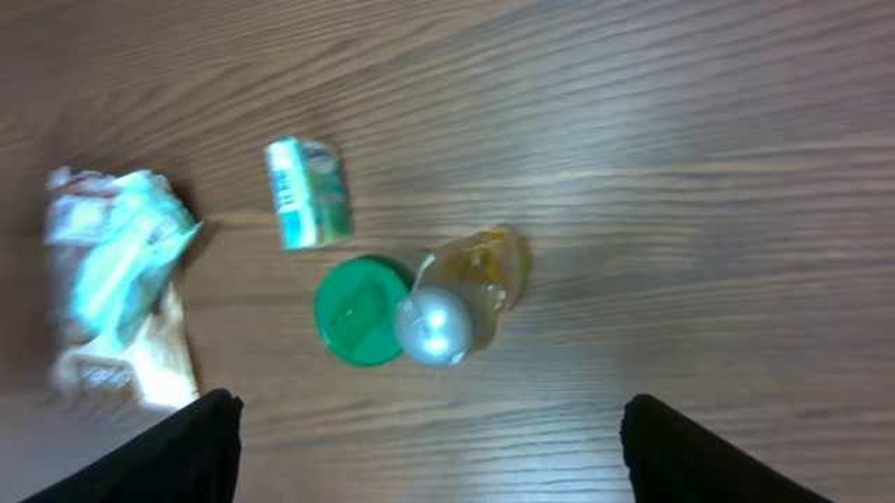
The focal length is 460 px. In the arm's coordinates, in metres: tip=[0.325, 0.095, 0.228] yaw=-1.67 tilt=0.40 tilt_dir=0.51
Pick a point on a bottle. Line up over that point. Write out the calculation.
Bottle: at (464, 294)
Spot straight below the gripper: (512, 287)
Gap right in the image ≈ -0.012 m
Gap up in the image ≈ 0.009 m
Image right, in the arm's axes = (cos(yaw), sin(yaw)) = (cos(-1.67), sin(-1.67)) = (-0.099, -0.995)
Image up, in the arm's axes = (-sin(yaw), cos(yaw)) = (0.995, -0.099)
Move = gap right · image right + gap up · image up = -0.012 · (-0.099, -0.995) + 0.009 · (0.995, -0.099) = (0.010, 0.011) m
Target = tip + move = (0.325, 0.095) + (0.010, 0.011) = (0.335, 0.106) m
Distance to move = √(0.010² + 0.011²) = 0.015 m
Lined up before the move (within 0.02 m)? 0.015 < 0.02, so yes
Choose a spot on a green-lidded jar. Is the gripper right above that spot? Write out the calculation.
Green-lidded jar: at (365, 287)
Spot straight below the gripper: (512, 287)
Gap right in the image ≈ -0.085 m
Gap up in the image ≈ -0.004 m
Image right, in the arm's axes = (cos(yaw), sin(yaw)) = (cos(-1.67), sin(-1.67)) = (-0.099, -0.995)
Image up, in the arm's axes = (-sin(yaw), cos(yaw)) = (0.995, -0.099)
Move = gap right · image right + gap up · image up = -0.085 · (-0.099, -0.995) + (-0.004) · (0.995, -0.099) = (0.004, 0.085) m
Target = tip + move = (0.325, 0.095) + (0.004, 0.085) = (0.329, 0.180) m
Distance to move = √(0.004² + 0.085²) = 0.085 m
Lined up (within 0.02 m)? 0.085 ≥ 0.02, so no
